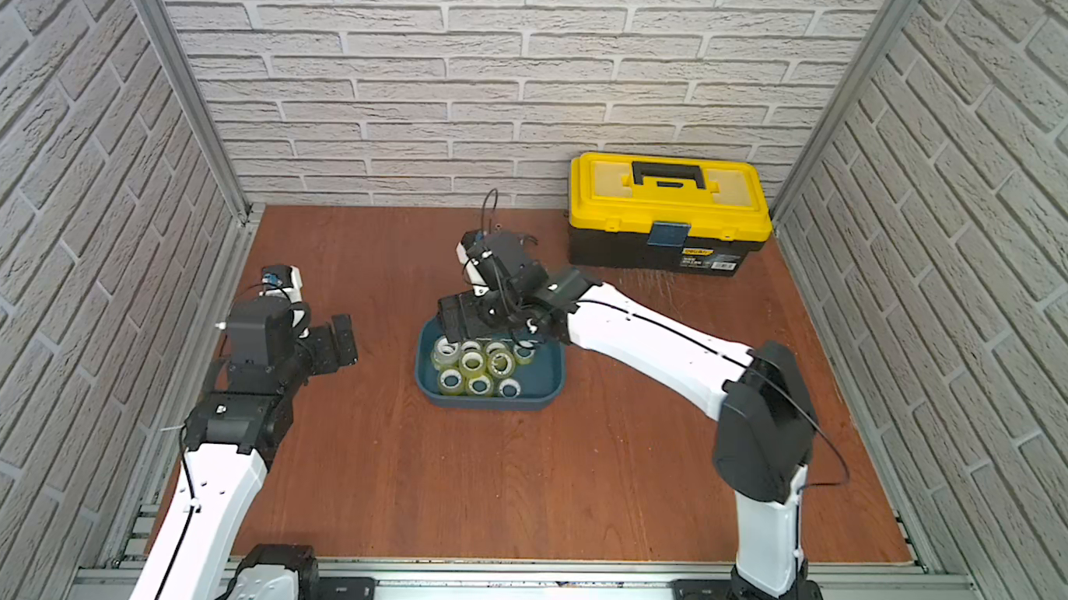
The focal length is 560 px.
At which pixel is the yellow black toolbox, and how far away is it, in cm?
(701, 215), 100.4 cm
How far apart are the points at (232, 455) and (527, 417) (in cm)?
53.4
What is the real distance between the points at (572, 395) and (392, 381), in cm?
31.2
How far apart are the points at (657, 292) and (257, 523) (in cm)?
79.7
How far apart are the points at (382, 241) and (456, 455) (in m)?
0.48
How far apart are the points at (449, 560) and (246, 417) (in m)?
0.44
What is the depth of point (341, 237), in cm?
118.7
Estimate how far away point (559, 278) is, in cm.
64.5
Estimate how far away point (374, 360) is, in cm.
100.2
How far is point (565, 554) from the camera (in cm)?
80.8
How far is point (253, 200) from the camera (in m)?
1.26
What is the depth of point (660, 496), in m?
0.86
